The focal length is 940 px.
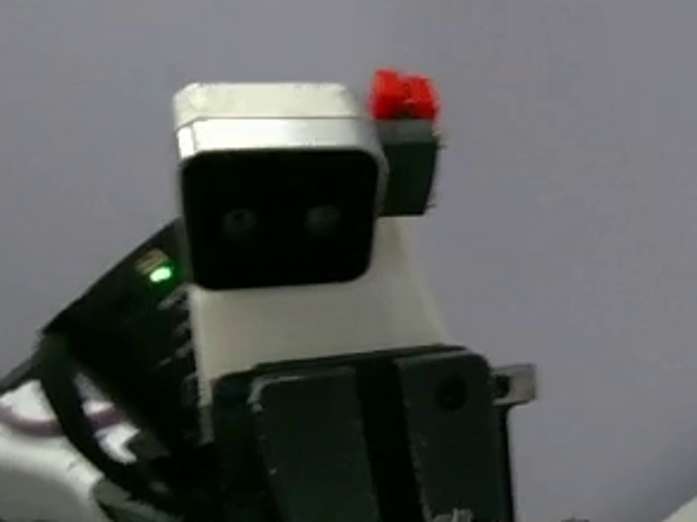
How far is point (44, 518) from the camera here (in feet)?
1.499

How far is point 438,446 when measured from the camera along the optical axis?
20.0cm

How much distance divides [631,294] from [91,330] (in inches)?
22.57

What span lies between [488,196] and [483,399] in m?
0.559

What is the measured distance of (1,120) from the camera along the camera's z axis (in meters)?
0.749

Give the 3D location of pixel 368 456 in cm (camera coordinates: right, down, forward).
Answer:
(0.4, 4.2, 20.1)

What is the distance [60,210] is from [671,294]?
48.5 centimetres

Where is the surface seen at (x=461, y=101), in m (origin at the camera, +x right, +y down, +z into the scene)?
(0.088, -0.122, 0.736)

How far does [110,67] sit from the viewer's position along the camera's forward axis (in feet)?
2.422

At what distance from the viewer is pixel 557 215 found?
752 mm

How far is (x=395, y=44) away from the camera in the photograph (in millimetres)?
727

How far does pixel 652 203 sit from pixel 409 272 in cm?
56.6

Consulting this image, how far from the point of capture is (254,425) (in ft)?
0.663

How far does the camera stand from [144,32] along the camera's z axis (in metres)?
0.731

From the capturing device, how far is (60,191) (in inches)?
29.97

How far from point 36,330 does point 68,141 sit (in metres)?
0.144

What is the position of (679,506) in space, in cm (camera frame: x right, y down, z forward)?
(29.8, 22.2, 80.3)

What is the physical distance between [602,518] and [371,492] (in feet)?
2.228
